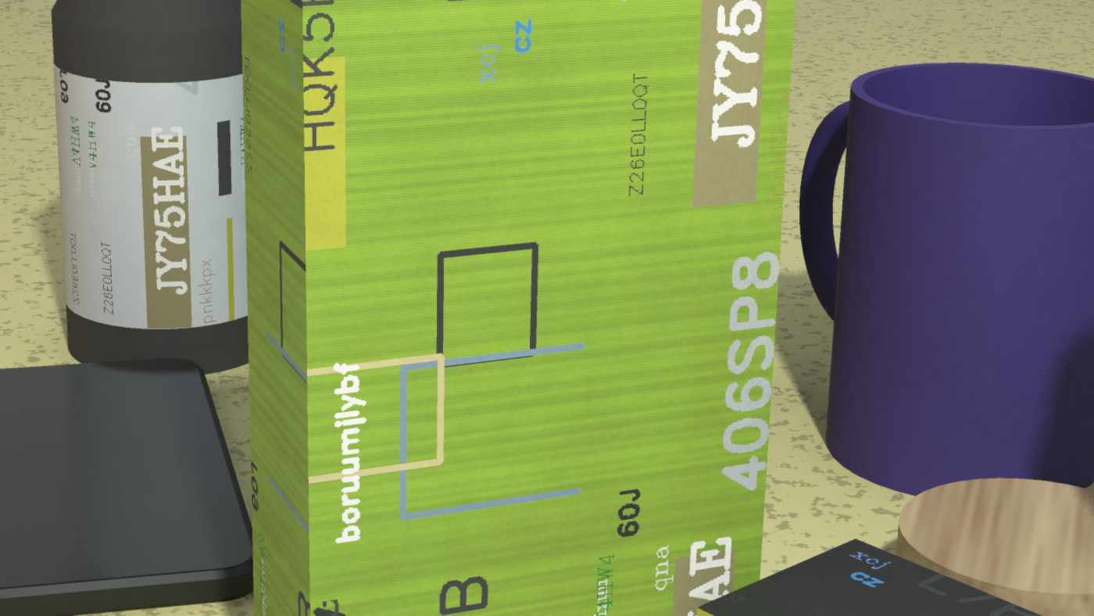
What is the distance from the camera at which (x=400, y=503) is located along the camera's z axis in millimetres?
390

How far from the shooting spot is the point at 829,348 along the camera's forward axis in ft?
2.168

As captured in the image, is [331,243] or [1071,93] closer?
[331,243]

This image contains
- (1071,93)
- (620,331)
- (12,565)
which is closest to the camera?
(620,331)

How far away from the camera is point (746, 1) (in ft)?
1.267

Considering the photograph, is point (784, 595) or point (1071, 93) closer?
point (784, 595)

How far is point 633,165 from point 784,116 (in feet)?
0.103

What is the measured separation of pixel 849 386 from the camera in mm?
565

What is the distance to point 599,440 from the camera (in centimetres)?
40.3

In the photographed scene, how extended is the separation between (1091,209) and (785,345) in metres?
0.149

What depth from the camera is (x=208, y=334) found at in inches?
24.52

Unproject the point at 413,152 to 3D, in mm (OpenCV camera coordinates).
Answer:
(-23, -27, 370)

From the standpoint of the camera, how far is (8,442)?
55.3 cm

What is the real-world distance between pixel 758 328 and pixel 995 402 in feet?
0.501

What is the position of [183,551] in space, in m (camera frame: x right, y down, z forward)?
(-0.084, 0.056, 0.494)

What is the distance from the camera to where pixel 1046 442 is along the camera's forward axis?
1.797ft

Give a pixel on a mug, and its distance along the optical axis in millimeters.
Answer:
[957, 273], 533 millimeters

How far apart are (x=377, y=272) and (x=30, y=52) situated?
0.702 meters
